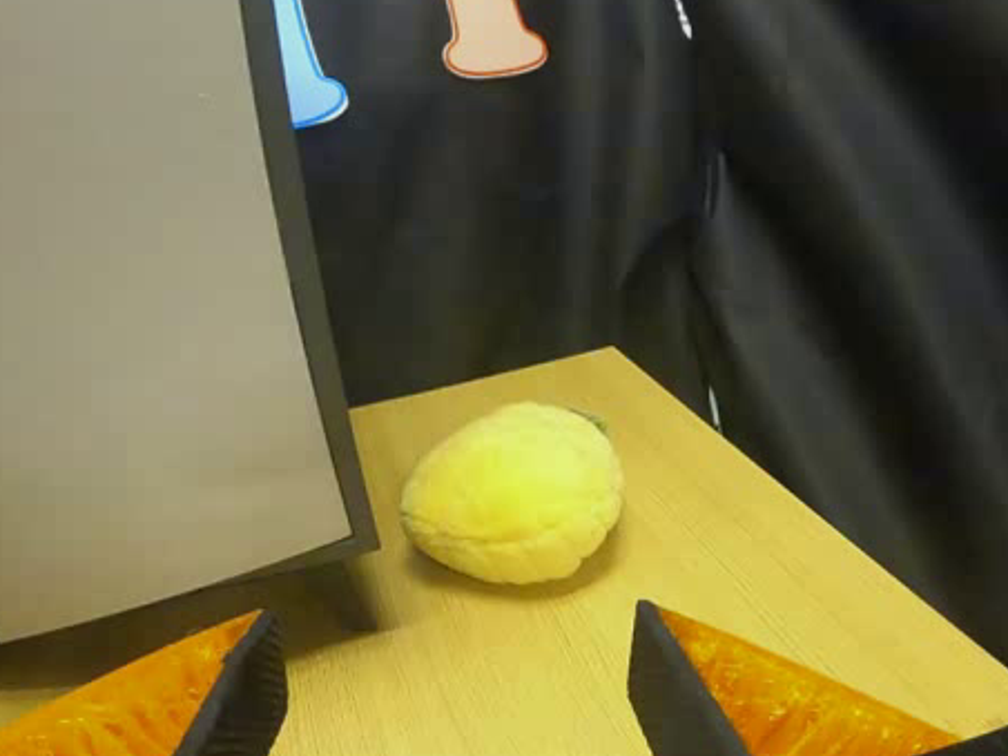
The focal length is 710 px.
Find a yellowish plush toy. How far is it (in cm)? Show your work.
Position in the image: (511, 500)
Edge pixels: (404, 493), (621, 493)
Span in the image = 621 - 404 = 217 px
True span ≈ 16.7 cm
Distance = focal length · true span / span in the image = 710 · 16.7 / 217 = 54.6 cm
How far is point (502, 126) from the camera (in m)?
0.858
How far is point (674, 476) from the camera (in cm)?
64.7
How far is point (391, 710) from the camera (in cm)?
44.6
